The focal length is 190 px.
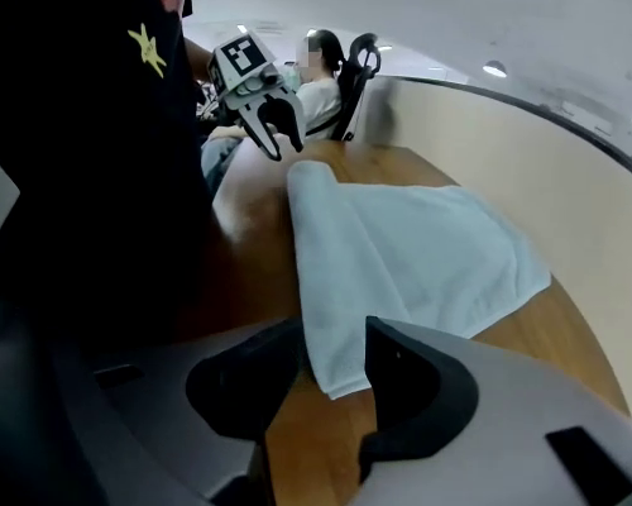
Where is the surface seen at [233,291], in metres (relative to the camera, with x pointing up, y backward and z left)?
(-0.040, -0.185, 0.083)

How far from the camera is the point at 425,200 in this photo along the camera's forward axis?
0.33m

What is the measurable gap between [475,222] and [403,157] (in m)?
0.34

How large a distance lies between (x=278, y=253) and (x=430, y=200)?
0.31m

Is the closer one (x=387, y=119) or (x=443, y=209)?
(x=443, y=209)

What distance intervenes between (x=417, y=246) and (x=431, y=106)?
1.875ft

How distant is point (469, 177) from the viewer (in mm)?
395

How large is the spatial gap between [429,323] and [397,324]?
11.0cm

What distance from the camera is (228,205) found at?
0.27 metres

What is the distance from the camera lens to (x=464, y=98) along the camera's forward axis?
0.33 metres

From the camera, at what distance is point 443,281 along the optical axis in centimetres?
20.4

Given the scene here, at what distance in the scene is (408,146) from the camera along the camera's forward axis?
2.007ft

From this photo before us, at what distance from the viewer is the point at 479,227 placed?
0.29m

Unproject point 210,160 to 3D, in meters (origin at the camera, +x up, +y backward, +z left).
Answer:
(0.390, -0.715, 0.468)

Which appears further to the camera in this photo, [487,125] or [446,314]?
[487,125]

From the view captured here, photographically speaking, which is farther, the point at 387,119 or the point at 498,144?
the point at 387,119

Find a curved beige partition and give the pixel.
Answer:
(574, 184)

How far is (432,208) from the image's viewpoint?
31.6cm

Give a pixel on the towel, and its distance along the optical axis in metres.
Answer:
(410,238), 0.253 metres
